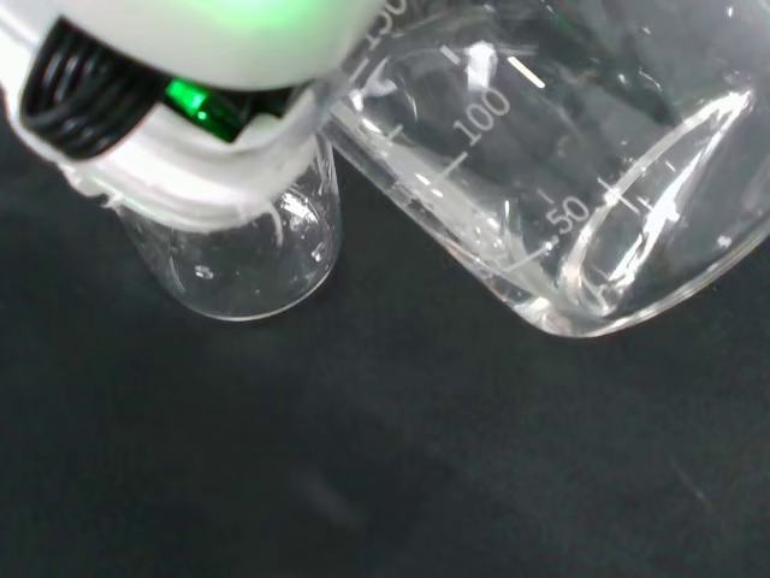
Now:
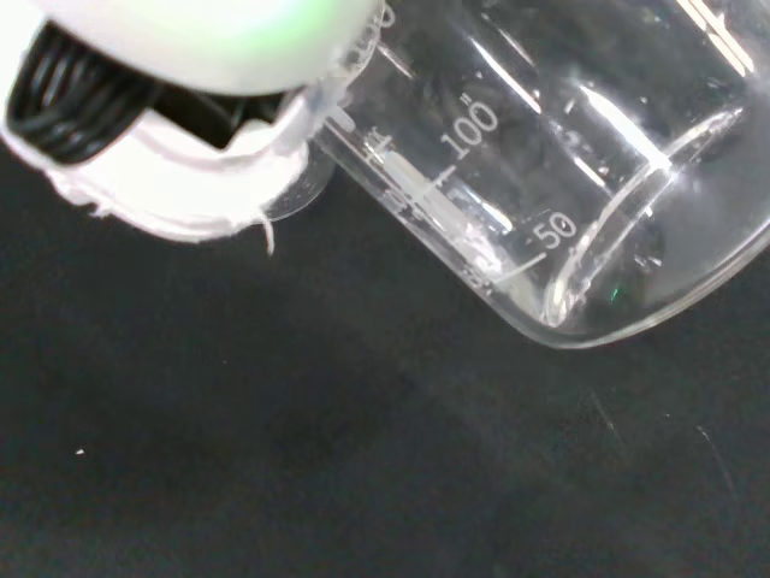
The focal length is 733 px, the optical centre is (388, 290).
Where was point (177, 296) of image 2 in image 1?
[178, 404]
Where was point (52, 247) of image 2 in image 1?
[50, 369]
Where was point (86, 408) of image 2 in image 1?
[81, 538]
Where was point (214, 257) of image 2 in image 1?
[217, 357]
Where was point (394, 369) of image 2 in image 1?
[424, 455]
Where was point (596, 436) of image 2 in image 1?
[685, 511]
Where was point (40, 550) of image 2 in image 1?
out of view
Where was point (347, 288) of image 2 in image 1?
[362, 371]
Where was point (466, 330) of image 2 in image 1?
[504, 401]
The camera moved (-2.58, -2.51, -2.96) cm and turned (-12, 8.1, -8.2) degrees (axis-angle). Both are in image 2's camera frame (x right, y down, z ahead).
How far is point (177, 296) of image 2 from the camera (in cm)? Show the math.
Same point in image 1: (178, 404)
Lens distortion: small
With the camera's turn undone = (178, 404) rotated by (12, -8.1, 8.2) degrees = (58, 212)
Parallax in x = 58 - 177 = -119 px
Pixels from centre = 58 - 388 = -330 px
Depth = (focal length * move right - pixels from centre * move ahead) / parallax = (733 * (-2.58) - (-330) * (-2.96)) / (-119) = (-1891.14 - 976.8) / (-119) = -2867.94 / (-119) = 24.1 cm
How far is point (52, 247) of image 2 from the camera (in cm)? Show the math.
Same point in image 1: (50, 369)
Lens distortion: small
With the camera's turn undone = (50, 369) rotated by (12, -8.1, 8.2) degrees = (-85, 154)
Parallax in x = -85 - 52 = -137 px
Pixels from centre = -85 - 388 = -473 px
Depth = (focal length * move right - pixels from centre * move ahead) / parallax = (733 * (-2.58) - (-473) * (-2.96)) / (-137) = (-1891.14 - 1400.08) / (-137) = -3291.22 / (-137) = 24.0 cm
